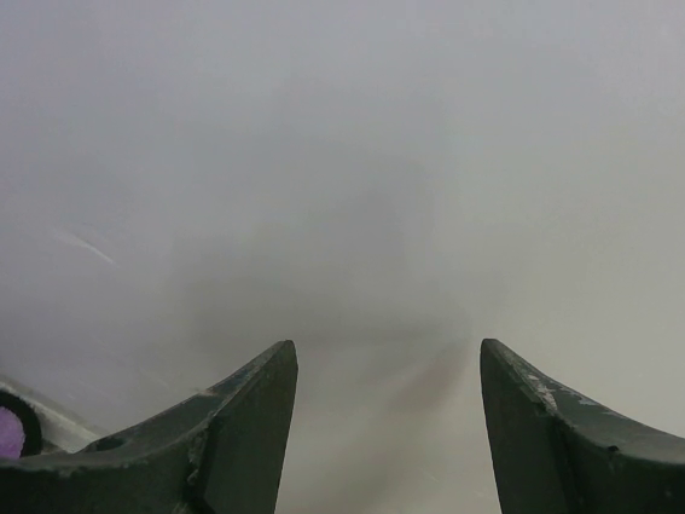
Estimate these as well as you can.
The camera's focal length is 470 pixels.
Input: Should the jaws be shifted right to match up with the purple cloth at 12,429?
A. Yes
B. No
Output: B
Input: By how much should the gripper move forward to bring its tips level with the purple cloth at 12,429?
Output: 0.010 m
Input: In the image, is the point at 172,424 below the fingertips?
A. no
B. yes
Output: B
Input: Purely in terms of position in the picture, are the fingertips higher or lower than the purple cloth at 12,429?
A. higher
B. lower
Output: A
